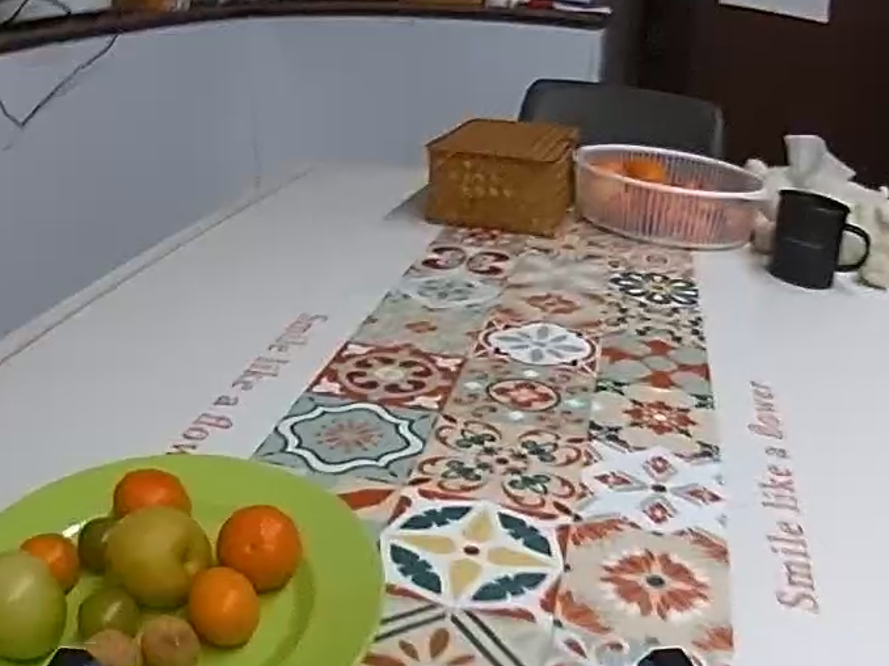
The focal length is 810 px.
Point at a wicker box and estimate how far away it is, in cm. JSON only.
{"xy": [498, 173], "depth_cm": 88.5}
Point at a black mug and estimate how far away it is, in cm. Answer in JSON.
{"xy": [812, 227], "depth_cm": 77.2}
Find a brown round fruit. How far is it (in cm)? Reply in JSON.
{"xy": [171, 646], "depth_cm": 32.9}
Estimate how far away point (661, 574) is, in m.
0.405
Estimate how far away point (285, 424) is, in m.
0.538
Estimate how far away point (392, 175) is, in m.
1.168
